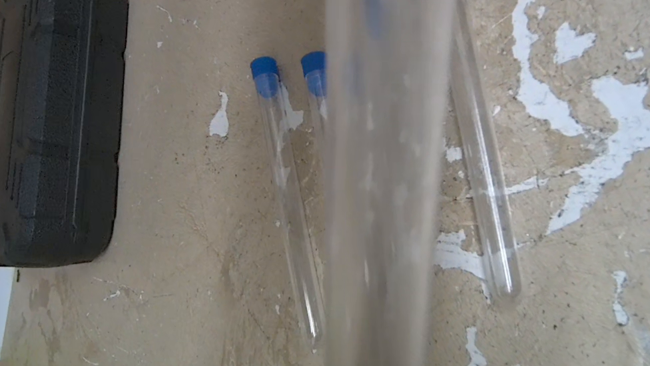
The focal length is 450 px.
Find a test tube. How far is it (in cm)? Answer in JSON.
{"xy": [308, 292], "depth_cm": 24.9}
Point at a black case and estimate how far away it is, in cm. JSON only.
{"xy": [50, 109], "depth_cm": 34.1}
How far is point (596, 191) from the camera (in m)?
0.174
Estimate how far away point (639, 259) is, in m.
0.163
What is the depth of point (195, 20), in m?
0.347
